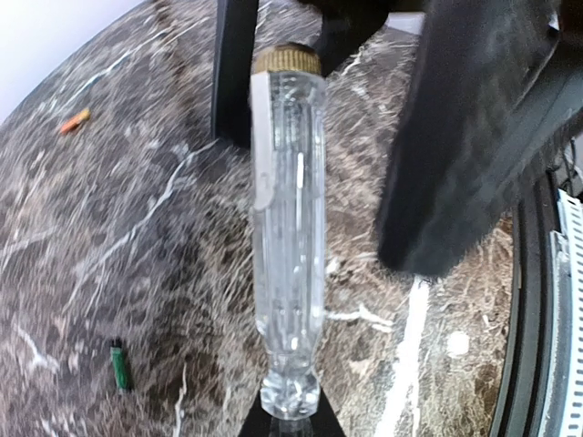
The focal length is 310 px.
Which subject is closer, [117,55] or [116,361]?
[116,361]

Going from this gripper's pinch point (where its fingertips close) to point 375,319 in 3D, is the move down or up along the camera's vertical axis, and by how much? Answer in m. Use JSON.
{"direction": "down", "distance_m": 0.021}

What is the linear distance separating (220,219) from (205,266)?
0.140 feet

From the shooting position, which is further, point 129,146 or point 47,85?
point 47,85

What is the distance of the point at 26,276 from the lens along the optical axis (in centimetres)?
22.7

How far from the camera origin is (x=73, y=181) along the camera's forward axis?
0.28 metres

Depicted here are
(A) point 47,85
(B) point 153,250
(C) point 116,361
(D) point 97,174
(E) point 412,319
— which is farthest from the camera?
(A) point 47,85

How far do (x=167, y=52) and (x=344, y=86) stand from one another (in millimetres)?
265

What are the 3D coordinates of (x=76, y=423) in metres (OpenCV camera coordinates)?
(-0.161, 0.159, 0.170)

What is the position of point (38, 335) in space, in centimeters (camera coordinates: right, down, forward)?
(-21.4, 10.1, 20.1)

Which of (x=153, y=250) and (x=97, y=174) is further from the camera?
(x=97, y=174)

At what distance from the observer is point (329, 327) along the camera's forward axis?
217 mm

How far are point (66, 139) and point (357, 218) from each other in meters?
0.35

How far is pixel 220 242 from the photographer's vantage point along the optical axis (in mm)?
250

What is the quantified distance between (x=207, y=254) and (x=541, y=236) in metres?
0.34

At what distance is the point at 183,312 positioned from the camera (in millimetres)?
221

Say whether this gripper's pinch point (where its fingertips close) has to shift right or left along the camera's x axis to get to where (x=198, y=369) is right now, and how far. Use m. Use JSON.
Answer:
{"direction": "left", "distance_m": 0.064}

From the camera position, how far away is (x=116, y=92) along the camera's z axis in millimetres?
352

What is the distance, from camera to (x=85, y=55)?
412mm

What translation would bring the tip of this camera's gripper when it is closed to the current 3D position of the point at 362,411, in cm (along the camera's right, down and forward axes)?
(5.2, 8.0, 9.4)

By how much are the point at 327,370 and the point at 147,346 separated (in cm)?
13.4

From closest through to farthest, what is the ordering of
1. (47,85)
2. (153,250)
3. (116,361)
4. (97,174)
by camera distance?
(116,361)
(153,250)
(97,174)
(47,85)

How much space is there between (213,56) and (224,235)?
0.28 metres

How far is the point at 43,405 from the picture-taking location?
0.17 m

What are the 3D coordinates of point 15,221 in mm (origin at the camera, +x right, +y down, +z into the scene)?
(-293, 2, 255)

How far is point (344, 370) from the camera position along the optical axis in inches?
7.93

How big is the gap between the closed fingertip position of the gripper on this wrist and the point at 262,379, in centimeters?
12.2
